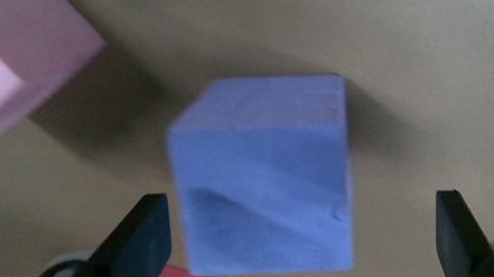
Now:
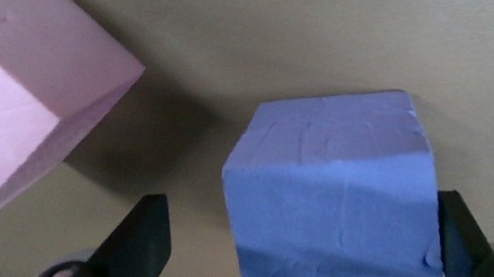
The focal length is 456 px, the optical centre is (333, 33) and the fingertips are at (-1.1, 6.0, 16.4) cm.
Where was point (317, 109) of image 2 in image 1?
[260, 87]
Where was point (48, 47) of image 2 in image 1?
[19, 18]
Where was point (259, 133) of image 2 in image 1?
[205, 104]
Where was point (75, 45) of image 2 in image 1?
[43, 18]
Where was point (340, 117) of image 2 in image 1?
[277, 94]
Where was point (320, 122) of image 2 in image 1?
[259, 97]
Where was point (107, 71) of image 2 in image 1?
[71, 42]
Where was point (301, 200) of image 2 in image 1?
[233, 159]
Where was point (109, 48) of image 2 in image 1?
[75, 23]
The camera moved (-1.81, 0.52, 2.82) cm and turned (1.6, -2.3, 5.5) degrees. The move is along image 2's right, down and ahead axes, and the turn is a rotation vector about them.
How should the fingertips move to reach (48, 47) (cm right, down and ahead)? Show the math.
Same point in image 1: (19, 18)
Lens distortion: small, but the shift is too small to rely on once the turn is undone
Estimated depth ≈ 14.8 cm
Right of the camera ≈ -9.4 cm
Down from the camera ≈ 0.5 cm
From the fingertips = (right, down, depth) - fingertips = (-9.4, 0.5, 14.8) - (-1.1, 6.0, 16.4) = (-8.3, -5.5, -1.6) cm
Between the fingers? no
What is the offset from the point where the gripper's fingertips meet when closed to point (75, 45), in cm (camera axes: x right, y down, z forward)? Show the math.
Same point in image 1: (43, 18)
Lens distortion: small, but the shift is too small to rely on once the turn is undone
Estimated depth ≈ 15.9 cm
Right of the camera = (x - centre x) × depth / focal length = (75 - 333) × 15.9 / 456 = -9.0 cm
Down from the camera = (y - centre y) × depth / focal length = (45 - 33) × 15.9 / 456 = 0.4 cm
From the fingertips = (right, down, depth) - fingertips = (-9.0, 0.4, 15.9) - (-1.1, 6.0, 16.4) = (-7.9, -5.6, -0.5) cm
Between the fingers? no
